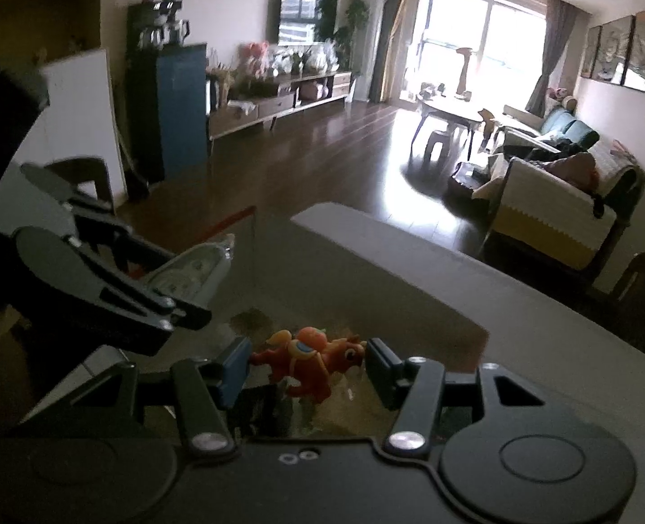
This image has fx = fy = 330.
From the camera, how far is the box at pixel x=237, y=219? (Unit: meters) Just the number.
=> 0.36
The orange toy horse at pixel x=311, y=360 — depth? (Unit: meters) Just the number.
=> 0.13
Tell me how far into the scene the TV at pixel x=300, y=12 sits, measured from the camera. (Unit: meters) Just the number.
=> 2.82
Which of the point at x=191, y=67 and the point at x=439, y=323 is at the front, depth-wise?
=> point at x=439, y=323
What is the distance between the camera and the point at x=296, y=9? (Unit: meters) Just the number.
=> 2.74
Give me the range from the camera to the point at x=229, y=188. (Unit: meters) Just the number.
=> 2.11
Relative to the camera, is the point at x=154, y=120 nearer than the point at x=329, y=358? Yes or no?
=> No.
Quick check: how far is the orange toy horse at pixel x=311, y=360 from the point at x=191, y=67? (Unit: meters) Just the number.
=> 2.24
